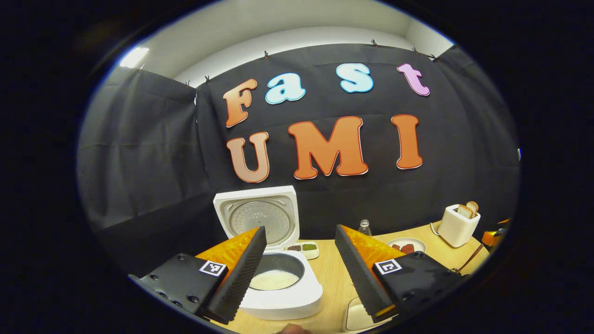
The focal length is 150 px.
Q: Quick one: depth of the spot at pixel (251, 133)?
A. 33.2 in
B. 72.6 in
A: A.
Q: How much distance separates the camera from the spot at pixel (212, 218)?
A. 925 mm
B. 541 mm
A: A.
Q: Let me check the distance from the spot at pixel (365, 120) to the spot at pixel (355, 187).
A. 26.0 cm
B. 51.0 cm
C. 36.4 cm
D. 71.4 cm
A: C.
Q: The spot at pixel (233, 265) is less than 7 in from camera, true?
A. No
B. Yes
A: B.
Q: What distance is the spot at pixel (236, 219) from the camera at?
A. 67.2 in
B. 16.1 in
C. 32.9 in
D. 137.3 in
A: B.
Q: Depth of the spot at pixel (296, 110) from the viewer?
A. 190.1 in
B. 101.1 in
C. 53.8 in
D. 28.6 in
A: D.
